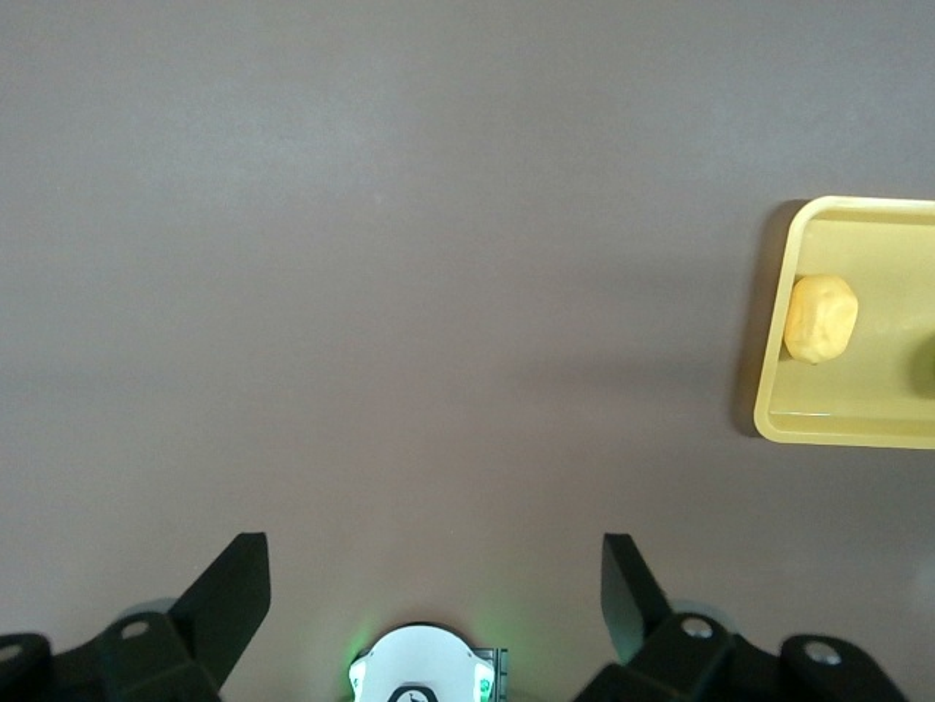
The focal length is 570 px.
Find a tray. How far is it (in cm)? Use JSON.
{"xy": [871, 395], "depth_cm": 62.4}
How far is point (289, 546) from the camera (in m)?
0.694
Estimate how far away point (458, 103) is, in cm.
55.6
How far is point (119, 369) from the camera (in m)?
0.640
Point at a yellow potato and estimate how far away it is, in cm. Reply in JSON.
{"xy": [823, 306], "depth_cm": 56.3}
